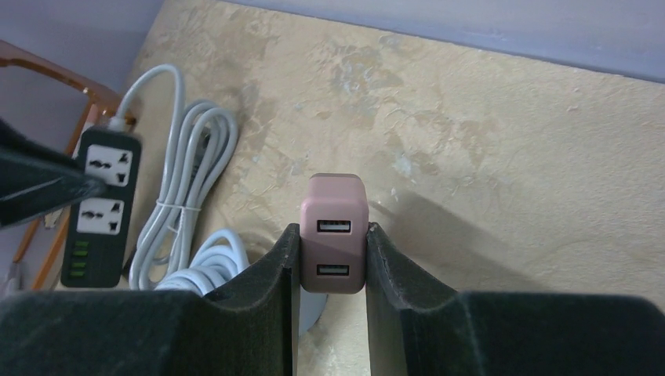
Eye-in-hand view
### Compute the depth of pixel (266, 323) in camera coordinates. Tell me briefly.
Around 2.4 inches.

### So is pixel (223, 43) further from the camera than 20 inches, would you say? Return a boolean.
false

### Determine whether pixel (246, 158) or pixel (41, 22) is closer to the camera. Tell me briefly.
Pixel (246, 158).

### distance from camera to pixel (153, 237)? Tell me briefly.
Maybe 11.6 inches.

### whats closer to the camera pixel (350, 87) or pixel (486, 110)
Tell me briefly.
pixel (486, 110)

